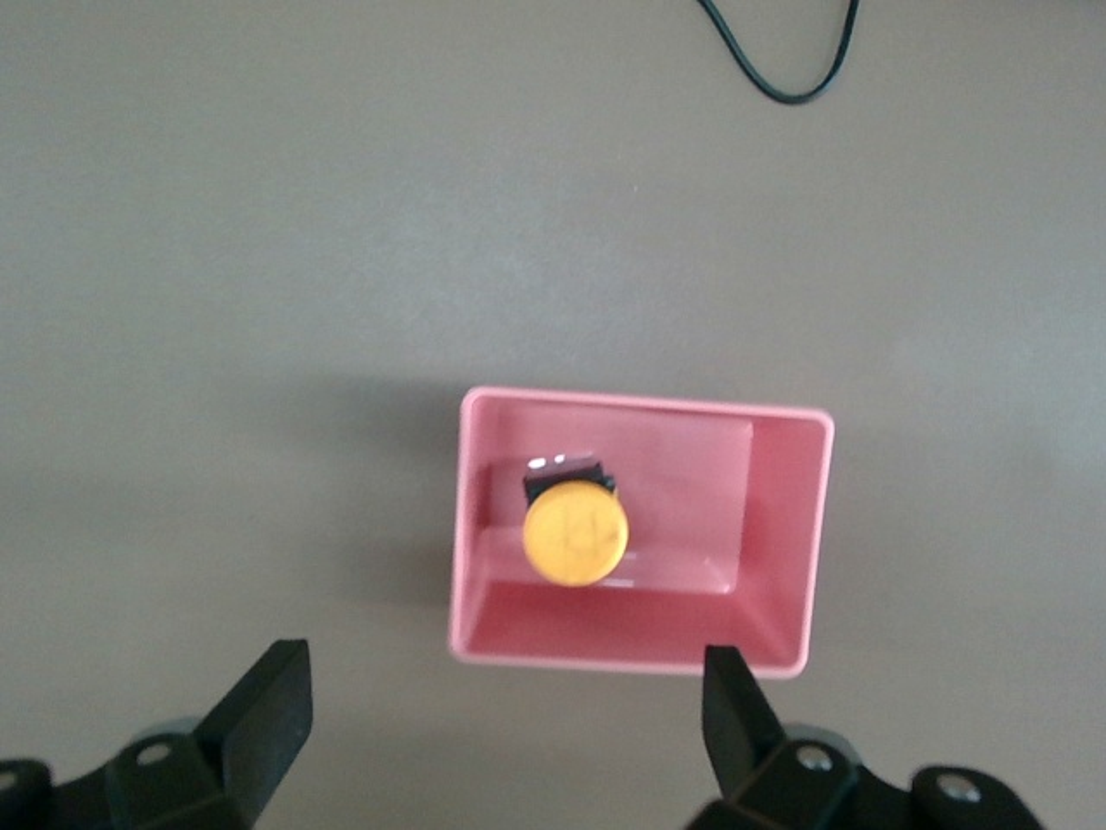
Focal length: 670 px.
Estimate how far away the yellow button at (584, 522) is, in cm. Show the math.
Physical size: about 3.8 cm
Edge pixels: (524, 522), (628, 522)
Apparent size = 628 - 524 = 104 px
Distance from the camera = focal length * physical size / apparent size = 670 * 3.8 / 104 = 24.5 cm
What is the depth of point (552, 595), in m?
0.321
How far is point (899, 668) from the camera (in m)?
0.343
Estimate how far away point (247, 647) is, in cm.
32.8
